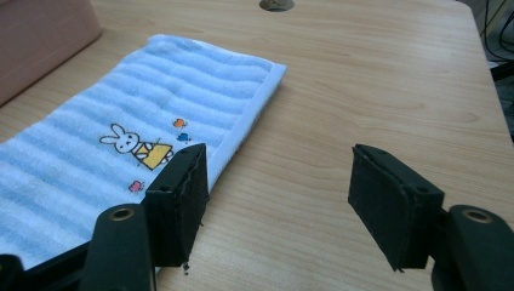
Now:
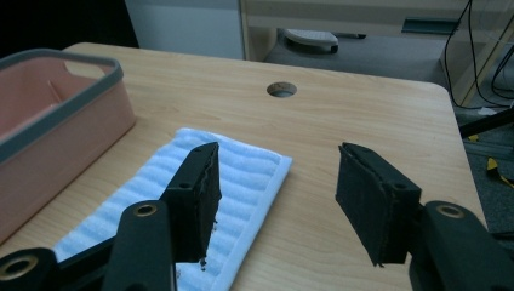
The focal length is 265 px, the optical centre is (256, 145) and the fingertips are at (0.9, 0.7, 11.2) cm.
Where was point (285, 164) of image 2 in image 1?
[277, 71]
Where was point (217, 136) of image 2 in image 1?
[197, 42]
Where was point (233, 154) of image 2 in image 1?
[215, 62]
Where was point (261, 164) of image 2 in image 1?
[248, 71]
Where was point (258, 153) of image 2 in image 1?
[246, 60]
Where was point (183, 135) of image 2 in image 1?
[156, 41]
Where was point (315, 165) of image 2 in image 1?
[314, 79]
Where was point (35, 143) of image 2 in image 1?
out of view
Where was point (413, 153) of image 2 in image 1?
[429, 69]
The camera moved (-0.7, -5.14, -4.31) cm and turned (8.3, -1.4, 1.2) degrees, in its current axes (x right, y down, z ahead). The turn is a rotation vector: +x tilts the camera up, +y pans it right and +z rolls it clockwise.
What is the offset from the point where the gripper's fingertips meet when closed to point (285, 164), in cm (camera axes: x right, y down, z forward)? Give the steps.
Same point in image 1: (277, 71)
Lens distortion: small
Without the rotation = (277, 71) rotated by (-8.3, 1.4, -1.2) degrees = (282, 110)
Disparity in y = 110 - 164 = -54 px
Pixels from centre = 110 - 145 = -35 px
Depth = (focal length · move down - pixels from centre · move ahead) / disparity = (265 · (-5.14) - (-35) · (-4.31)) / (-54) = (-1362.1 - 150.85) / (-54) = -1512.95 / (-54) = 28.0 cm
Right of the camera = (x - centre x) · depth / focal length = (285 - 256) · 28.0 / 265 = 3.1 cm
Down from the camera = (y - centre y) · depth / focal length = (164 - 145) · 28.0 / 265 = 2.0 cm
From the fingertips = (right, down, depth) - fingertips = (3.1, 2.0, 28.0) - (0.9, 0.7, 11.2) = (2.2, 1.3, 16.8) cm
Is that point where the fingertips would close? no
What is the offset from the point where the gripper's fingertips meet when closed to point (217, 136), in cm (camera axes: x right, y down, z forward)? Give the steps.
Same point in image 1: (197, 42)
Lens distortion: small
Without the rotation = (197, 42) rotated by (-8.3, 1.4, -1.2) degrees = (205, 86)
Disparity in y = 86 - 136 = -50 px
Pixels from centre = 86 - 145 = -59 px
Depth = (focal length · move down - pixels from centre · move ahead) / disparity = (265 · (-5.14) - (-59) · (-4.31)) / (-50) = (-1362.1 - 254.29) / (-50) = -1616.39 / (-50) = 32.3 cm
Right of the camera = (x - centre x) · depth / focal length = (217 - 256) · 32.3 / 265 = -4.8 cm
Down from the camera = (y - centre y) · depth / focal length = (136 - 145) · 32.3 / 265 = -1.1 cm
From the fingertips = (right, down, depth) - fingertips = (-4.8, -1.1, 32.3) - (0.9, 0.7, 11.2) = (-5.7, -1.8, 21.1) cm
Is that point where the fingertips would close? no
